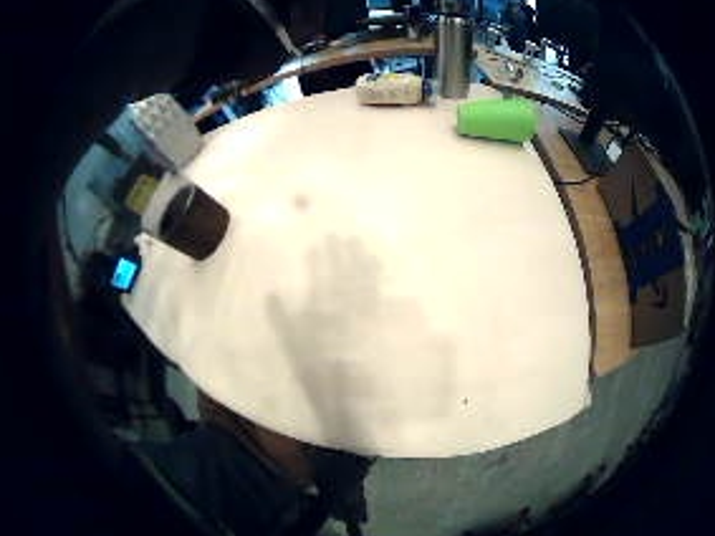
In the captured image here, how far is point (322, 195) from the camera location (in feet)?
0.945

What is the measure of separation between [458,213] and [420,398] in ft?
0.805

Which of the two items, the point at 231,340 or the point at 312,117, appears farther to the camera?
the point at 312,117

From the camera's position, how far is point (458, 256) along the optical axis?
234 millimetres

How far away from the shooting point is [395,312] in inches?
9.20

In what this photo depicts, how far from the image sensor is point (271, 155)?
352mm

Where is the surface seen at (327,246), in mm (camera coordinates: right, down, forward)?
(-42, -29, 267)

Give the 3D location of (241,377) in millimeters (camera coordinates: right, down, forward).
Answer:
(-171, 166, 243)

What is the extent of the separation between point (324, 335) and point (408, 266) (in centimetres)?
13.6

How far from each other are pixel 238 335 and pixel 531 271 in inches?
16.76

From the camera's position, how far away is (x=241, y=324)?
10.24 inches

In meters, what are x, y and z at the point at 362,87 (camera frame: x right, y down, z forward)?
(0.009, -0.380, 0.308)

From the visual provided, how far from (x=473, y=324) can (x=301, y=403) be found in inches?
9.43

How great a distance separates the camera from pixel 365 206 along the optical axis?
0.271m

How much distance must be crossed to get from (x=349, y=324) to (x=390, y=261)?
0.094 meters

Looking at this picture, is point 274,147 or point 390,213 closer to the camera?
point 390,213

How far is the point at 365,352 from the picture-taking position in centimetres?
22.9

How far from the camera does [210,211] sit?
26.9cm

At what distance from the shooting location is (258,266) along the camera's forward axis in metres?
0.277

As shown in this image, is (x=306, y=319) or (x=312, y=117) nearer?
(x=306, y=319)

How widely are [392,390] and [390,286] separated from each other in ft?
0.419
